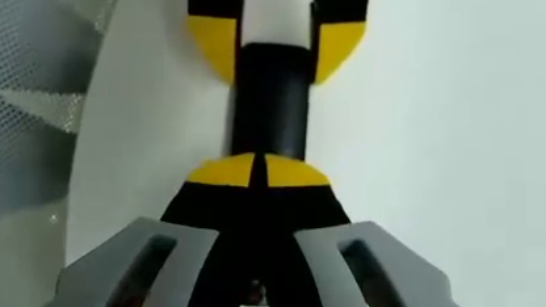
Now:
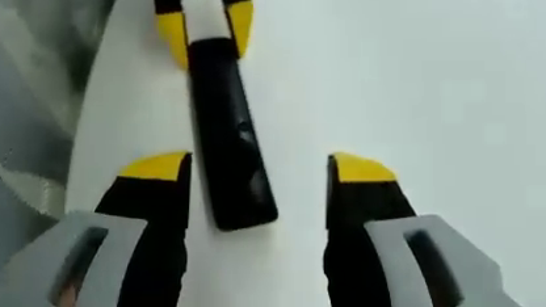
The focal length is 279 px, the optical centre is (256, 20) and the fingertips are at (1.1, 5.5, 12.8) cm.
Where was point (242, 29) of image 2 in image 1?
[334, 54]
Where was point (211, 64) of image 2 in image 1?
[268, 86]
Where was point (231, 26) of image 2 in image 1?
[316, 39]
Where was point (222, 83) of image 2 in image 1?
[274, 112]
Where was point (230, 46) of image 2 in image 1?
[305, 63]
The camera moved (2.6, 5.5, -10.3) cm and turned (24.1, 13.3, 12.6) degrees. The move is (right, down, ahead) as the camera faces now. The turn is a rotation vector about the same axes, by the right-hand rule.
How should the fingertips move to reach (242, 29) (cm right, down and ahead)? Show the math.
Same point in image 1: (334, 54)
Lens distortion: small
Without the rotation = (334, 54) rotated by (-24.1, -13.3, -12.6) degrees = (293, 169)
Shift in y = 169 - 29 = 140 px
Pixels from centre = 169 - 20 = 149 px
Depth = (focal length × move down - pixels from centre × move ahead) / shift = (279 × 5.5 - 149 × (-10.3)) / 140 = (1534.5 - (-1534.7)) / 140 = 3069.2 / 140 = 21.9 cm
Right of the camera = (x - centre x) × depth / focal length = (242 - 256) × 21.9 / 279 = -1.1 cm
Down from the camera = (y - centre y) × depth / focal length = (29 - 20) × 21.9 / 279 = 0.7 cm
Offset = (right, down, depth) - fingertips = (-1.1, 0.7, 21.9) - (1.1, 5.5, 12.8) = (-2.2, -4.8, 9.1) cm
Between the fingers? no
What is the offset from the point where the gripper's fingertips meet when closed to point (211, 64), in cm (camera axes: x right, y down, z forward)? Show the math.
Same point in image 1: (268, 86)
Lens distortion: small
Without the rotation = (268, 86) rotated by (-24.1, -13.3, -12.6) degrees = (230, 237)
Shift in y = 237 - 64 = 173 px
Pixels from centre = 237 - 20 = 217 px
Depth = (focal length × move down - pixels from centre × move ahead) / shift = (279 × 5.5 - 217 × (-10.3)) / 173 = (1534.5 - (-2235.1)) / 173 = 3769.6 / 173 = 21.8 cm
Right of the camera ≈ -3.6 cm
Down from the camera ≈ 3.6 cm
Offset = (right, down, depth) - fingertips = (-3.6, 3.6, 21.8) - (1.1, 5.5, 12.8) = (-4.7, -1.9, 9.0) cm
Between the fingers? no
